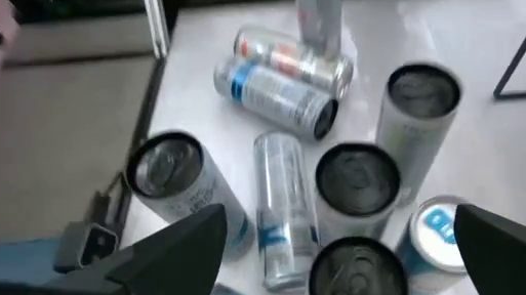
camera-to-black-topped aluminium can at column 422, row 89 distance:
24.8cm
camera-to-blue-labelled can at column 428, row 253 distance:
20.7cm
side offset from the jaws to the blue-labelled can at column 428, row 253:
6.2cm right
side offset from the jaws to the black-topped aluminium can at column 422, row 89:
7.2cm right
